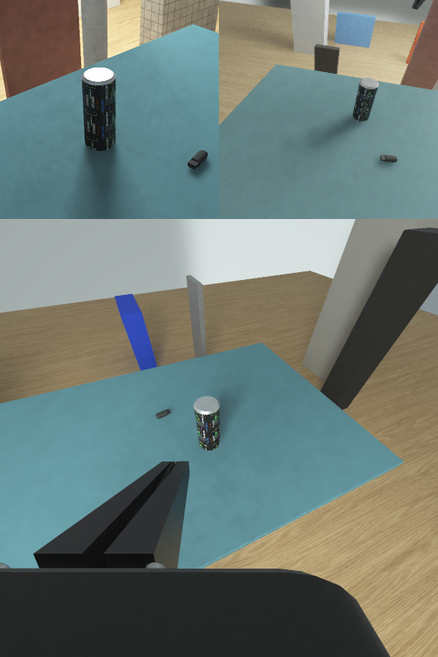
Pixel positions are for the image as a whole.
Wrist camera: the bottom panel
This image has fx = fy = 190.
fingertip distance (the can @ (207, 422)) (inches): 10.4
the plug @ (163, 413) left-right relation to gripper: left
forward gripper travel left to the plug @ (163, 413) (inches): 16.2
